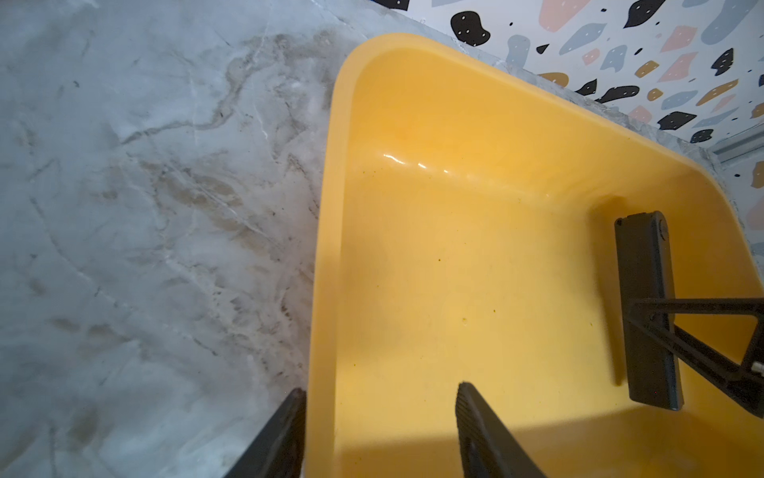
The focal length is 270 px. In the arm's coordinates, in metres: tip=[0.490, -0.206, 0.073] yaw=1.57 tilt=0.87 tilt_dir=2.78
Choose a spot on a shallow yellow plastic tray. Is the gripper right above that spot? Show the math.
Shallow yellow plastic tray: pixel (455, 104)
Going straight down, the gripper lands at: (342, 384)
Offset right in the image ~ 0.044 m
Offset up in the image ~ 0.135 m
Image right, in the arm's axes = (cos(yaw), sin(yaw)) = (cos(1.57), sin(1.57)) = (0.001, 1.000)
Image up, in the arm's axes = (-sin(yaw), cos(yaw)) = (-1.000, 0.001)
Move = offset right * image right + offset up * image up = 0.044 * (0.001, 1.000) + 0.135 * (-1.000, 0.001) = (-0.135, 0.044) m
Target = tip + move = (0.490, -0.206) + (-0.135, 0.044) = (0.355, -0.162) m
Distance to move = sqrt((-0.135)**2 + 0.044**2) = 0.142 m
Lined up (within 0.02 m)? 0.142 >= 0.02, so no
